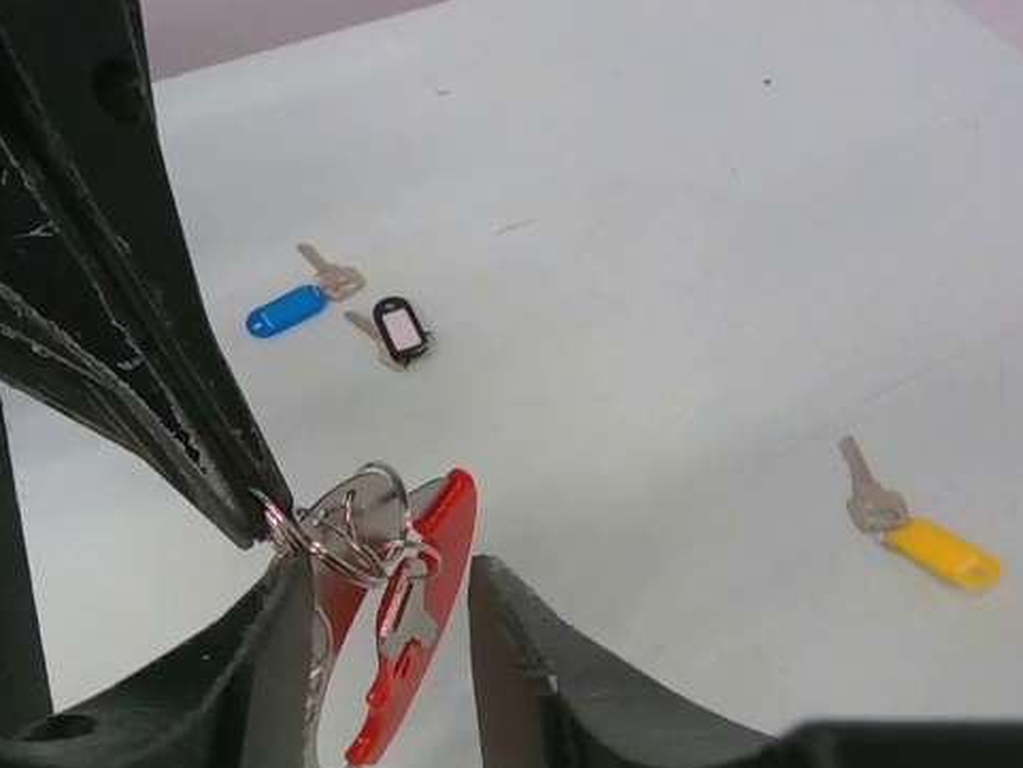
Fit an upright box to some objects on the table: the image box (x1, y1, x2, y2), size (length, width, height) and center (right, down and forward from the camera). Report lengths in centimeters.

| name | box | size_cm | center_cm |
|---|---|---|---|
| key with yellow tag | [840, 436, 1002, 589] | [8.8, 2.8, 1.6] | [17.7, 6.1, 40.1] |

